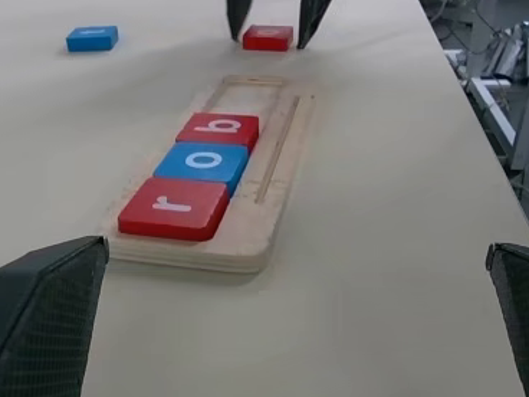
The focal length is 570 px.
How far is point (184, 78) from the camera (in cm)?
32.8
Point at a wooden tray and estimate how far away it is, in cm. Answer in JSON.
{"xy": [237, 249], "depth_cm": 17.7}
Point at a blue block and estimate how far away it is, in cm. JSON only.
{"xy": [190, 160], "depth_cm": 21.7}
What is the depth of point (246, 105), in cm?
28.0
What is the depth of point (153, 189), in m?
0.200
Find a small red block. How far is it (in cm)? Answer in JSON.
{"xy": [170, 207], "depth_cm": 18.9}
